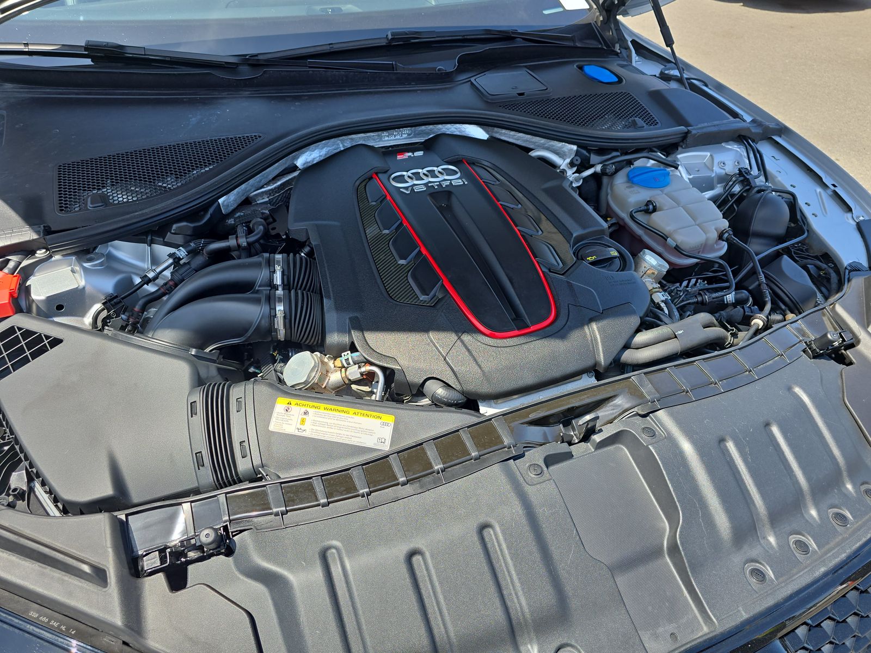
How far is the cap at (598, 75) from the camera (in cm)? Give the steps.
Endpoints: (581, 66), (620, 81)
Physical size ≈ 9.6 cm
Size in the image = √((620 − 581)² + (81 − 66)²) = 42 px
Focal length ≈ 580 px
Distance = focal length × physical size / size in the image = 580 × 9.6 / 42 = 132.6 cm
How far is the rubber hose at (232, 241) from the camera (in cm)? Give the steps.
Endpoints: (208, 256), (266, 224)
Physical size ≈ 11.6 cm
Size in the image = √((266 − 208)² + (256 − 224)²) = 66 px
Distance = focal length × physical size / size in the image = 580 × 11.6 / 66 = 101.9 cm
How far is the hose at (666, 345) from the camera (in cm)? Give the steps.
Endpoints: (616, 359), (727, 332)
Physical size ≈ 16.9 cm
Size in the image = √((727 − 616)² + (359 − 332)²) = 114 px
Distance = focal length × physical size / size in the image = 580 × 16.9 / 114 = 86.0 cm
